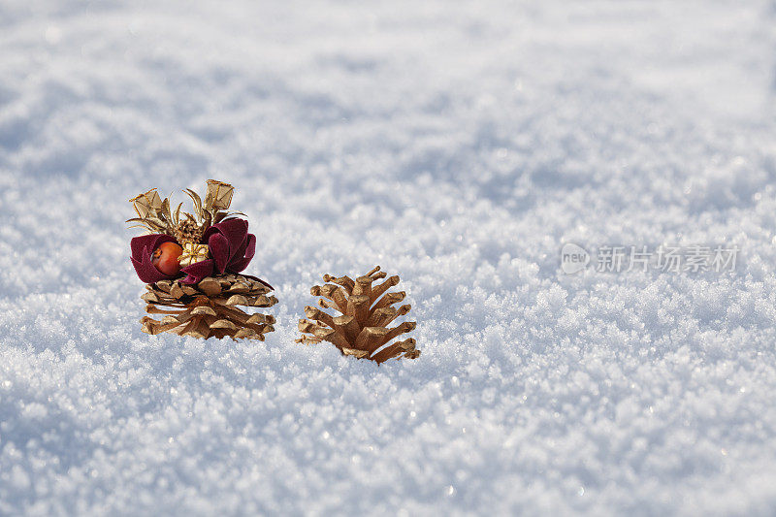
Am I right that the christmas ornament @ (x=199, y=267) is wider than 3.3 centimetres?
yes
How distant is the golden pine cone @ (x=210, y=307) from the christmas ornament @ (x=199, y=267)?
roughly 1.8 centimetres
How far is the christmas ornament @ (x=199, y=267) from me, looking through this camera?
roughly 48.0 centimetres
